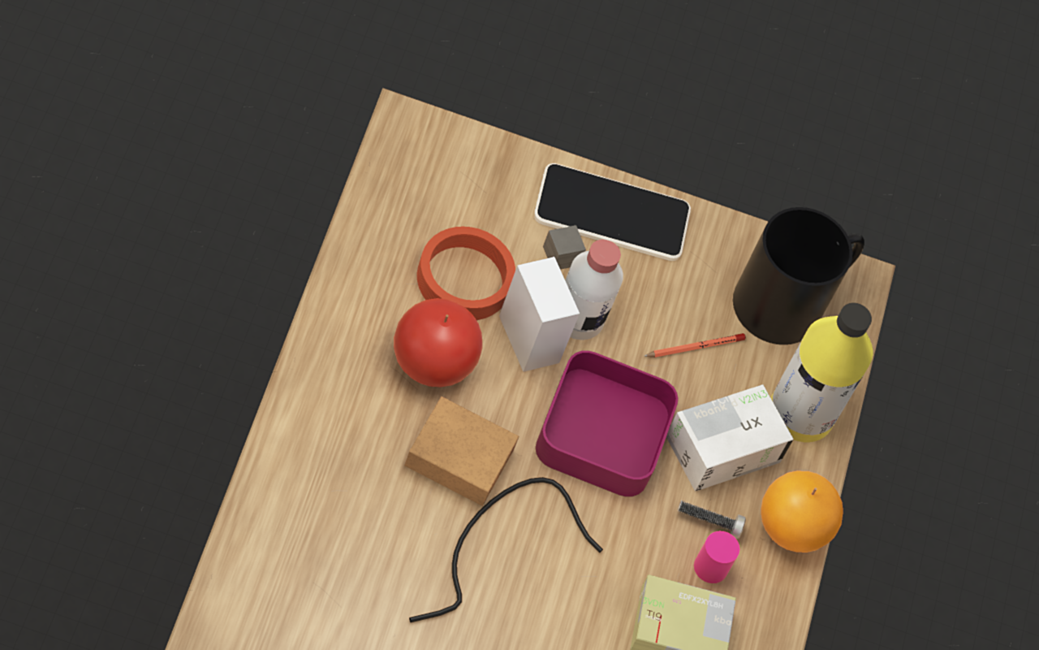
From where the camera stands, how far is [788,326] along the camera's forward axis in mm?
2698

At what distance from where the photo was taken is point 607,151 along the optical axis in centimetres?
393.6

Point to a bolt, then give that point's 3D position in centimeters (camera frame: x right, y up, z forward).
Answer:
(714, 517), at (18.3, -18.1, 259.1)

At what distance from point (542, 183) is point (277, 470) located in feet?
1.416

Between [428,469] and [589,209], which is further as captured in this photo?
[589,209]

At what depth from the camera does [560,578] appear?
8.344ft

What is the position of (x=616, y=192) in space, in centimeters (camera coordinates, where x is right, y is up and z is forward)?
(9.8, 13.4, 277.6)

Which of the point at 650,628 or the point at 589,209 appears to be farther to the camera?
the point at 589,209

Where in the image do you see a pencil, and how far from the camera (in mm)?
(697,345), 2700 mm

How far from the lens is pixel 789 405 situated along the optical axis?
8.656ft

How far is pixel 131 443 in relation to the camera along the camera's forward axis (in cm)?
354.0

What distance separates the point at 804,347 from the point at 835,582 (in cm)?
111.3

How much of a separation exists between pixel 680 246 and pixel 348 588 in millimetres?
518

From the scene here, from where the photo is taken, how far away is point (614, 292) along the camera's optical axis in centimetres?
262.2

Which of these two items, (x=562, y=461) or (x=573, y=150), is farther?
(x=573, y=150)

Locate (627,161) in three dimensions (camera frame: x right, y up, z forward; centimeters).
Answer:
(15.3, 23.3, 393.3)

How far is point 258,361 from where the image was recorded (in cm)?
364.1

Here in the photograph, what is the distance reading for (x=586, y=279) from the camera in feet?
8.567

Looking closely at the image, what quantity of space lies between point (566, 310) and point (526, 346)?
0.217 feet
